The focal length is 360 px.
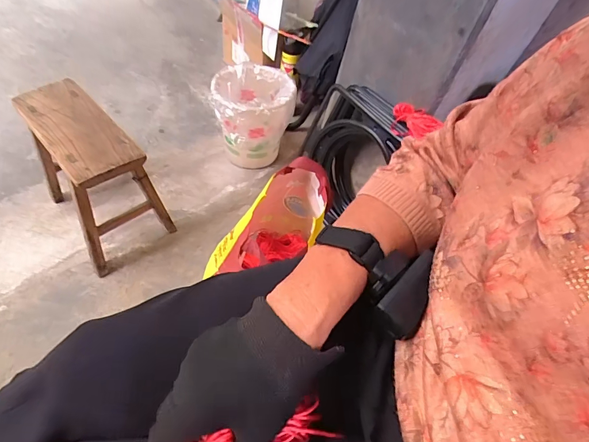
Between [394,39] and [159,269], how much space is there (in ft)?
2.287

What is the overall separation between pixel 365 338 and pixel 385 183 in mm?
136

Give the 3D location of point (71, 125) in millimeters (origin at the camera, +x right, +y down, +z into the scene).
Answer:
(-458, -196, 696)

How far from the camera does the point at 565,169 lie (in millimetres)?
213

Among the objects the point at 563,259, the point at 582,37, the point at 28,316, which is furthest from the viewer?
the point at 28,316

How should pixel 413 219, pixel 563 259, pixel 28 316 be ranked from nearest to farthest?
pixel 563 259
pixel 413 219
pixel 28 316

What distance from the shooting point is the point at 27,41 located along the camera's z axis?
1.265 meters

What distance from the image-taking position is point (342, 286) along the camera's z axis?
274mm

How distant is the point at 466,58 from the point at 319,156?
0.369 meters

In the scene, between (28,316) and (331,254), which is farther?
(28,316)

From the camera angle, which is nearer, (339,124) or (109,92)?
(339,124)

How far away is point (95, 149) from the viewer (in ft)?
2.148

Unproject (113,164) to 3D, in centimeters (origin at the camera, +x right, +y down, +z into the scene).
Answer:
(-34.2, -10.5, 64.7)

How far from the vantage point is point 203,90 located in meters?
1.232

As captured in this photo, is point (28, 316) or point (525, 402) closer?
point (525, 402)

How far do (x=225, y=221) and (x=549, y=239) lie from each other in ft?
2.585

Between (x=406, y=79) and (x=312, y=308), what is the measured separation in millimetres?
612

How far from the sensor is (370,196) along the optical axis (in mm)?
332

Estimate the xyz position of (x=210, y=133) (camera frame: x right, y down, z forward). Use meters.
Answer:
(-0.270, -0.279, 1.135)

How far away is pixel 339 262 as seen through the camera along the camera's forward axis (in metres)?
0.285

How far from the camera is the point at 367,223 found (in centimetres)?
30.4

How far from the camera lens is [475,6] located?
23.80 inches

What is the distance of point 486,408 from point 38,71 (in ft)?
4.978
